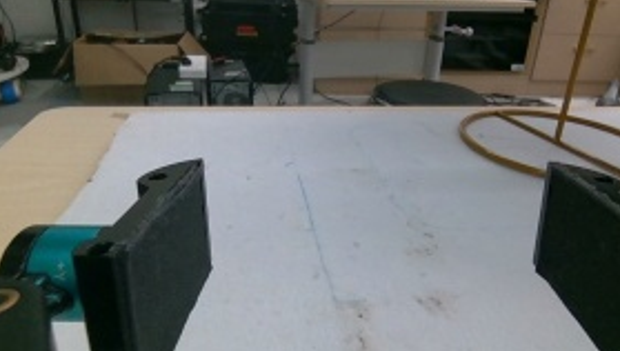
Input: the depth at pixel (x=516, y=314)? Give it in cm. Roughly is fine. Number only.
Output: 21
Input: Let me know the depth of pixel (x=54, y=174). Give it in cm. Roughly is fine. Number only.
Output: 36
Input: depth of pixel (x=18, y=38)
Give it in cm. Roughly is fine. Number only.
Output: 284
Input: Please report the distance between the lens and pixel (x=310, y=63). Give it in cm. Roughly is fine. Number only.
Output: 189
